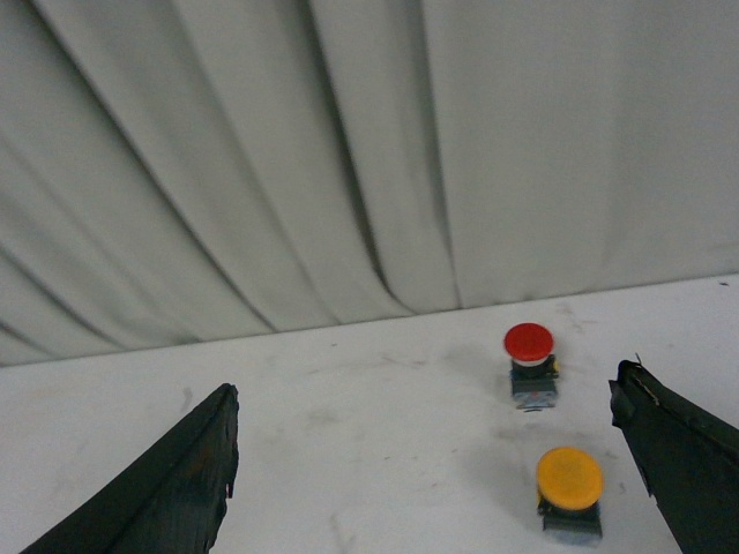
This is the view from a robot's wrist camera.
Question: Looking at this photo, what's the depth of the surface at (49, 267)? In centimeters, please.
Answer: Estimated at 50.7 cm.

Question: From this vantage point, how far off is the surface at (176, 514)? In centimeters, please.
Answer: Its depth is about 7.3 cm.

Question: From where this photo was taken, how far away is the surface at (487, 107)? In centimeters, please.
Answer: Looks like 32.1 cm.

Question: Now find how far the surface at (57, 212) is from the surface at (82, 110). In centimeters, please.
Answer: Looks like 13.7 cm.

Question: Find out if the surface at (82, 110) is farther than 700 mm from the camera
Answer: no

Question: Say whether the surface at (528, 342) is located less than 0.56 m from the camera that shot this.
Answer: yes

